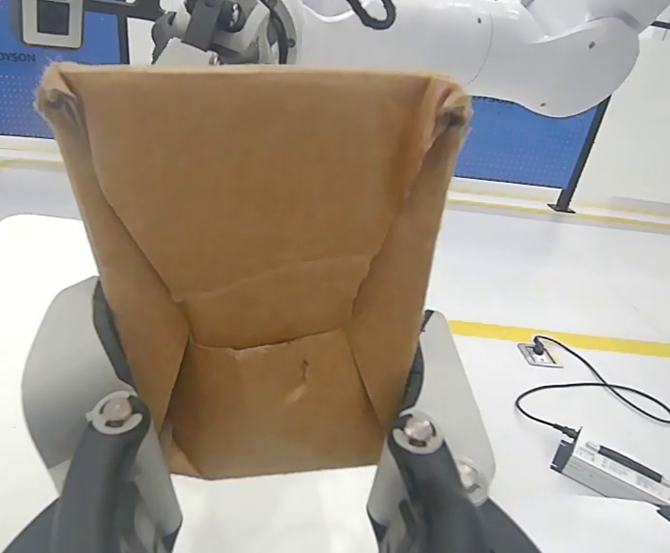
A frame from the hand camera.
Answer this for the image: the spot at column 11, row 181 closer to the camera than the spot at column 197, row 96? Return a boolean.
False
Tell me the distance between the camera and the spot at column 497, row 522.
Looks like 8.4 centimetres.
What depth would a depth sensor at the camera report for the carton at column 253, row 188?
Estimated at 8.5 centimetres.
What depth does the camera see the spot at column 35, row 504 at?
Somewhere near 25.9 centimetres.
